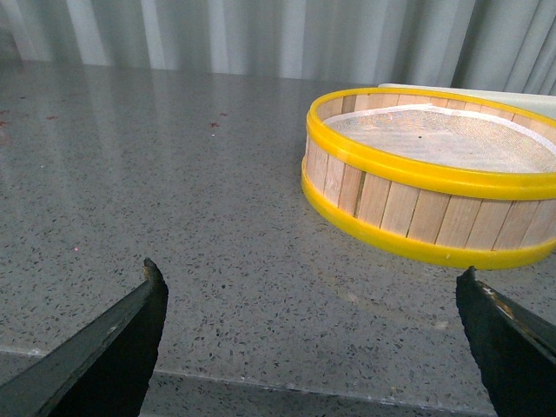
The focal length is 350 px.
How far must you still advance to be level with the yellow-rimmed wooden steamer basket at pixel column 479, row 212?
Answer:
10 cm
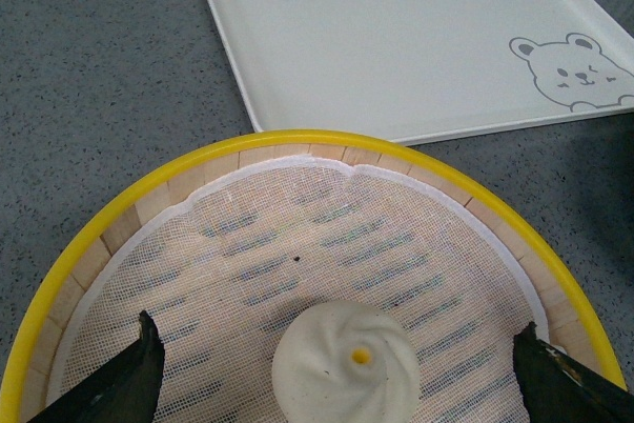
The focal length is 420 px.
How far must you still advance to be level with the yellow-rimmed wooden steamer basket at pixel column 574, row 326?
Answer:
6 cm
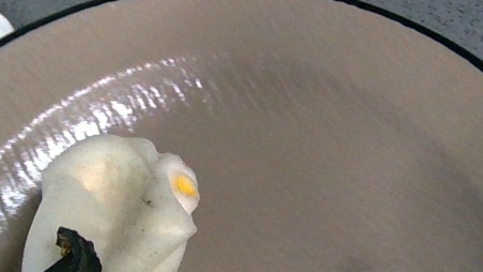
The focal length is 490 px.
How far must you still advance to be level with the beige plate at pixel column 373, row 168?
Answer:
6 cm
